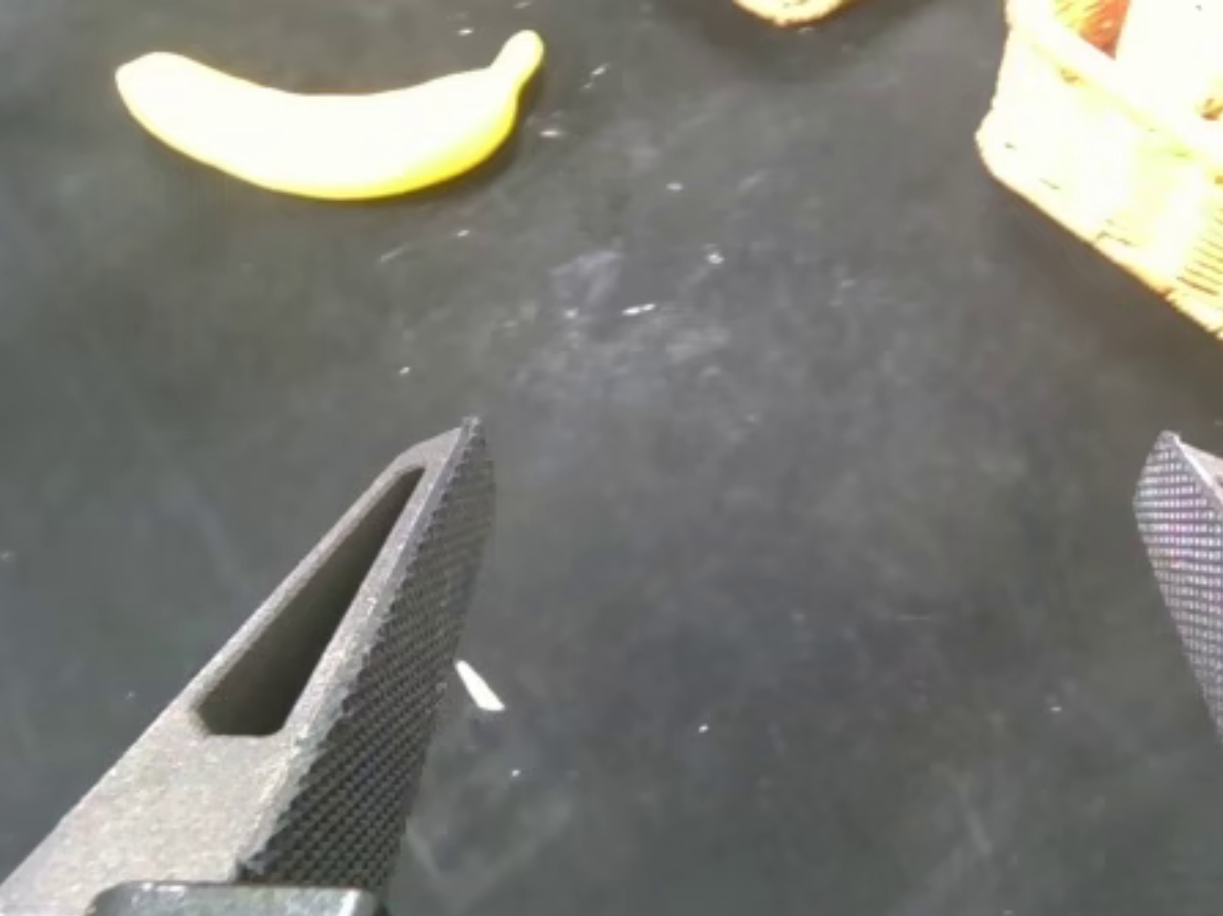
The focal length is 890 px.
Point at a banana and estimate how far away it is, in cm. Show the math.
Location: (327, 124)
Edges: (149, 132), (518, 111)
Size in pixels = √((518 − 149)² + (132 − 111)²) = 370 px
Physical size ≈ 16.1 cm
Depth = focal length × physical size ÷ size in pixels = 890 × 16.1 ÷ 370 = 38.7 cm
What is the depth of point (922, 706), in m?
0.272
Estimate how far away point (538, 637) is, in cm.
29.2
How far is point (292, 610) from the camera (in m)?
0.095
